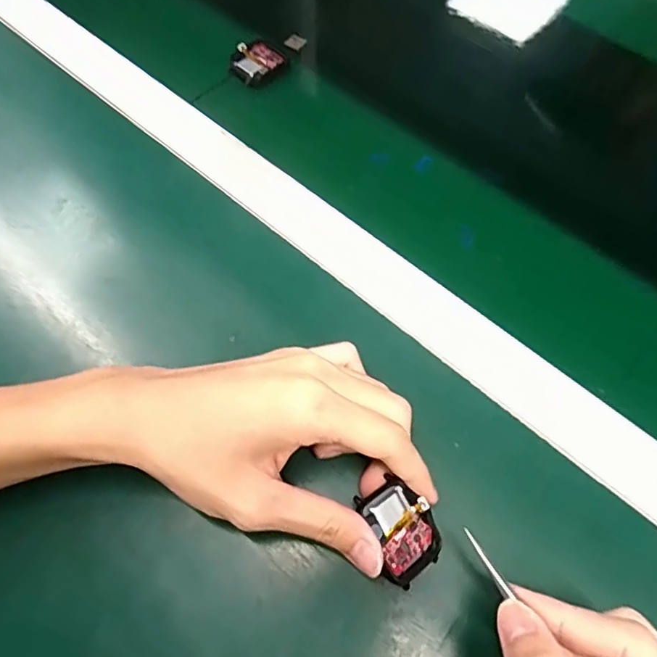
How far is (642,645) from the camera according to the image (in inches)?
7.46

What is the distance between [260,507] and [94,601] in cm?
11.6

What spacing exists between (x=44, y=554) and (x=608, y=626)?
26.8 cm

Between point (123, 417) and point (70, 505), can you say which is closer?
point (123, 417)

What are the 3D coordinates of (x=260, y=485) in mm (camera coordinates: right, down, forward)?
(-30, 71, 231)

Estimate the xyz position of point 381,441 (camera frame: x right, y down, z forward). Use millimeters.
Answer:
(25, 53, 237)

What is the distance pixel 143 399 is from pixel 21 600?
0.125m

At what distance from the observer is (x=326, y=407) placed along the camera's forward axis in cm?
22.5

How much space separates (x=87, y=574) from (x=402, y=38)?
0.990 m

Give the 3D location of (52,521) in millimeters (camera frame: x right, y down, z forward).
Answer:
(-147, 103, 275)

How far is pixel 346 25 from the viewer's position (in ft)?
3.182

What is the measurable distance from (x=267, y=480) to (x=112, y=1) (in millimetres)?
671

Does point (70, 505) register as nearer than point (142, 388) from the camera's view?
No

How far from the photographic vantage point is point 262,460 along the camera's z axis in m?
0.234

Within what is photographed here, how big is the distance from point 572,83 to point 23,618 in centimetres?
98.9

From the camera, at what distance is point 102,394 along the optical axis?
246mm

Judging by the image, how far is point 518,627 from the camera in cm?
20.7

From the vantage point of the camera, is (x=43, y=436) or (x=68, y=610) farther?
(x=68, y=610)

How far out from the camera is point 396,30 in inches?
37.61

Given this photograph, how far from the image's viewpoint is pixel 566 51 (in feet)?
2.809

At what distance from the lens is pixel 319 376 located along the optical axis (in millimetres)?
239
